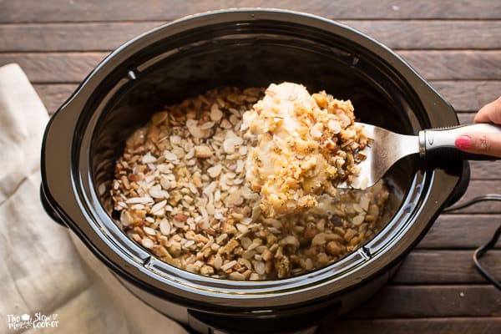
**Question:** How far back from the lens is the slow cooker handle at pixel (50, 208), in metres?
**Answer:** About 0.736 metres

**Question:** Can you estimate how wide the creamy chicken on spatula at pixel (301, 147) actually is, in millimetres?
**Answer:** About 99 millimetres

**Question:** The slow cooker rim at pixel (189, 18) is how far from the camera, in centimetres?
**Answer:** About 79.1 centimetres

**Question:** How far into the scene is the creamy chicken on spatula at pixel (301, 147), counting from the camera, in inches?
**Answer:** About 28.5 inches

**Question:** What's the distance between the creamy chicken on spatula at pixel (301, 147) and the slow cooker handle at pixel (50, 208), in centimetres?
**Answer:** About 20.3 centimetres

